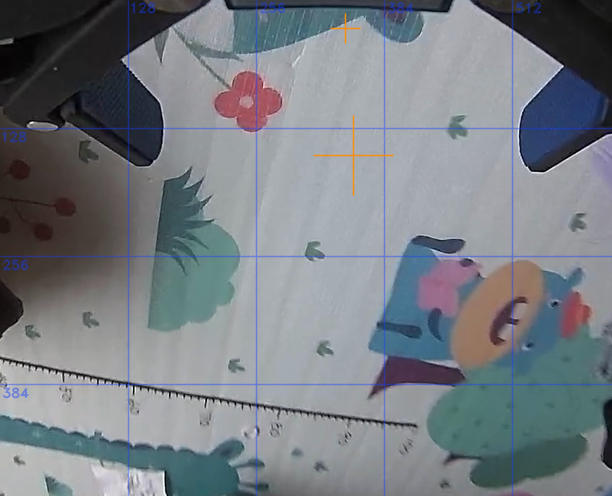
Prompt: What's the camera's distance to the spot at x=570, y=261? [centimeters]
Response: 61.2 cm

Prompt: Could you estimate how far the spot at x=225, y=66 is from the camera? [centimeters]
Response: 48.9 cm

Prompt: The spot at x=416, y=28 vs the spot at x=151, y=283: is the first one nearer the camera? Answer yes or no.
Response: Yes

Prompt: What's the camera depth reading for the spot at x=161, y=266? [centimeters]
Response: 60.7 cm

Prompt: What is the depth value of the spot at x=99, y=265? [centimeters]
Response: 60.2 cm

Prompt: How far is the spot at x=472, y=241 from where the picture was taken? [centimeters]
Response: 59.5 cm

